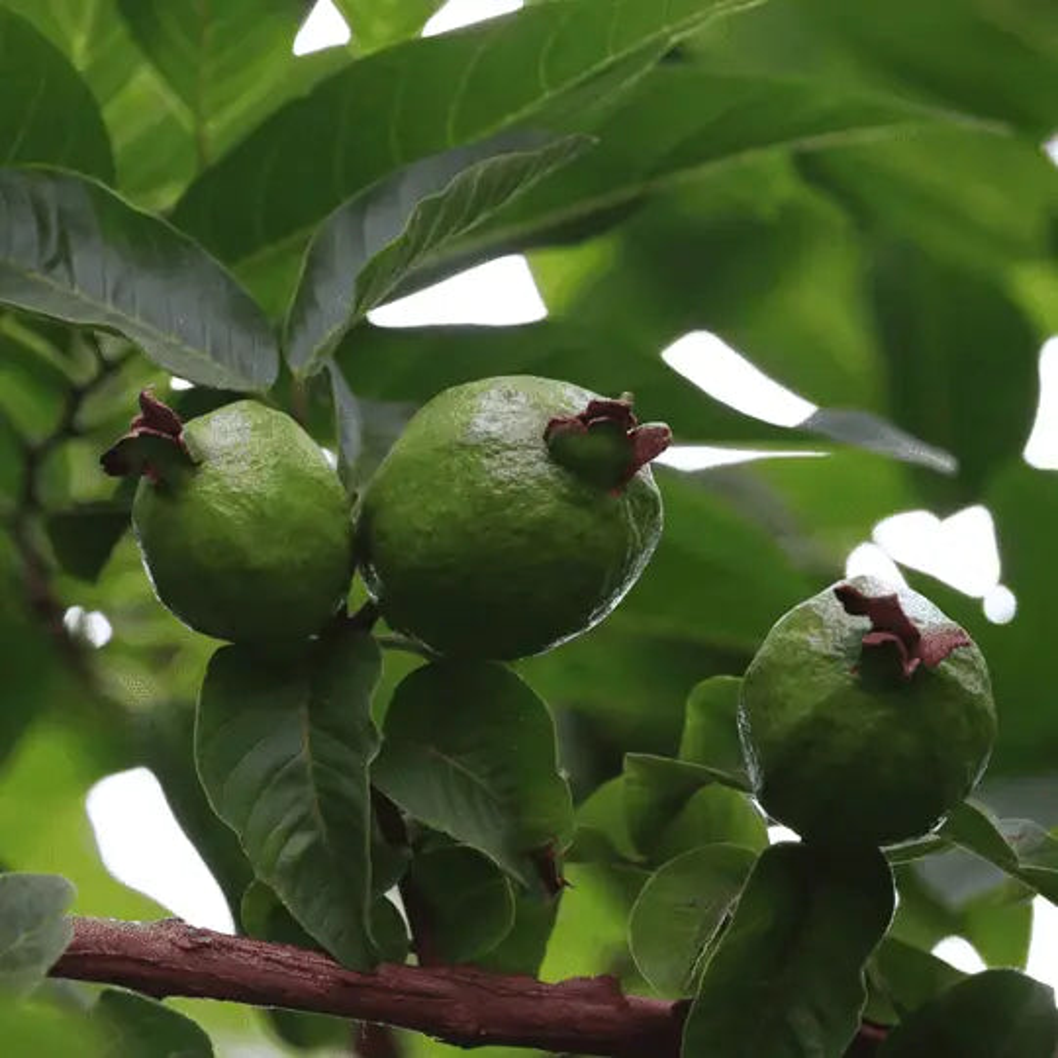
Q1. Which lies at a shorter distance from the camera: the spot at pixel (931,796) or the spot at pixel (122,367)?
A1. the spot at pixel (931,796)

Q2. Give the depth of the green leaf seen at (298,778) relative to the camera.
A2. roughly 55.9 centimeters

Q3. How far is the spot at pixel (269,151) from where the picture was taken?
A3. roughly 72.3 centimeters

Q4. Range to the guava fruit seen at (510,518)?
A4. roughly 56.4 centimeters

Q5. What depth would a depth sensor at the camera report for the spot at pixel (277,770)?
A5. roughly 56.0 centimeters

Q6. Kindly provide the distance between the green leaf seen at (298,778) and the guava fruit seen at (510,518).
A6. roughly 6.2 centimeters

